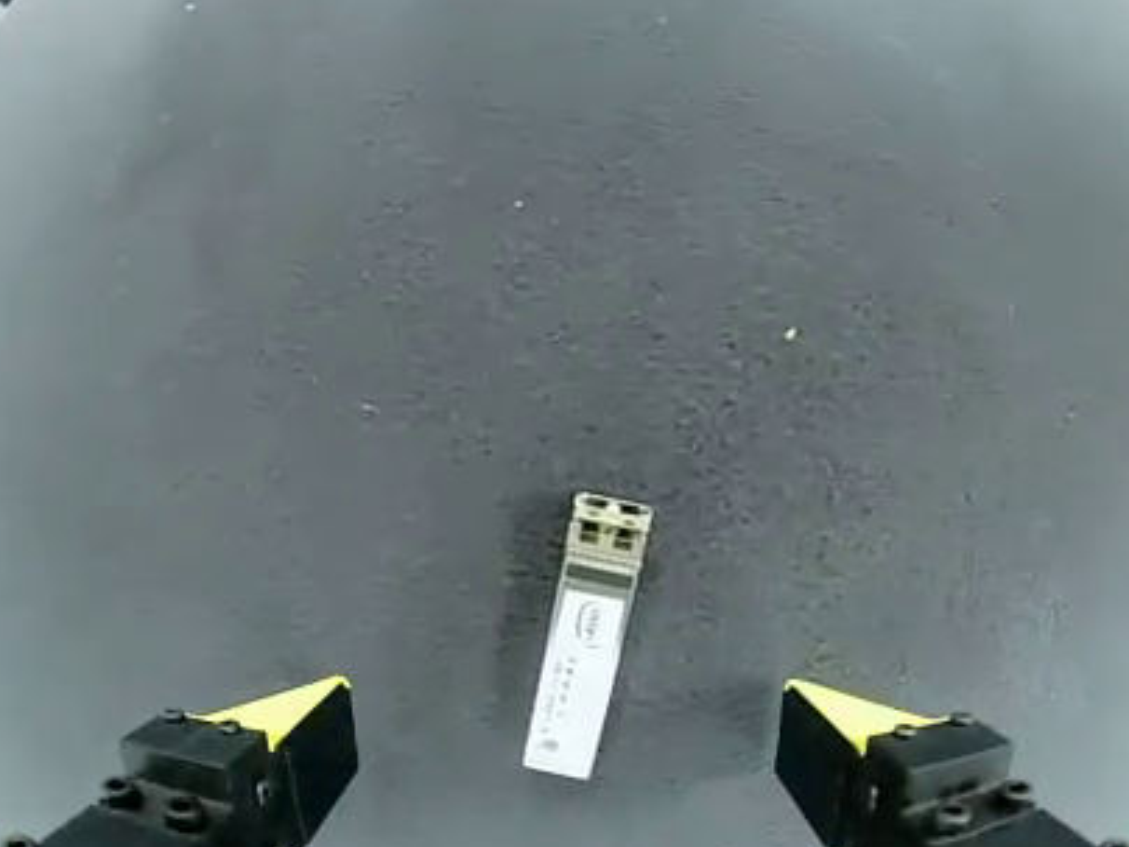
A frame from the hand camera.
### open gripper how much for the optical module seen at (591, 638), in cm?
1.4

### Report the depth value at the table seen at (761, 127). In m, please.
0.110

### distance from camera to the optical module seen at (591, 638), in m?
0.105

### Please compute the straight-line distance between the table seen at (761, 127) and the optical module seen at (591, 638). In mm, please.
115

